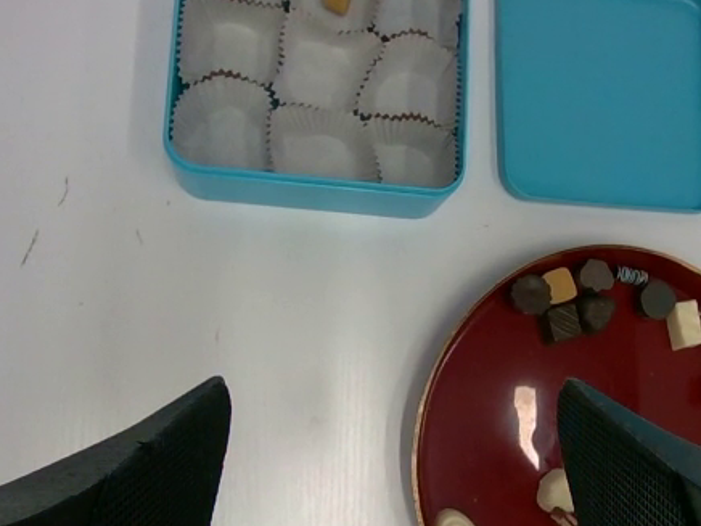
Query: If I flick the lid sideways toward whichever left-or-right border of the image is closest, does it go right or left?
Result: right
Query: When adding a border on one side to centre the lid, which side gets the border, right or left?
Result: right
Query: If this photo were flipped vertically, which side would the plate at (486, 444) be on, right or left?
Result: right
